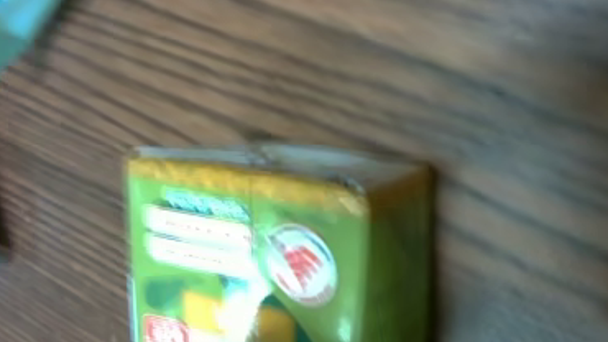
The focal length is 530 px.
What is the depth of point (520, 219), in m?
0.118
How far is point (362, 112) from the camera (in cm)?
12.7
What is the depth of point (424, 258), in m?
0.123
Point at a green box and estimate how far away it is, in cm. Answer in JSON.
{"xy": [280, 231], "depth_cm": 10.0}
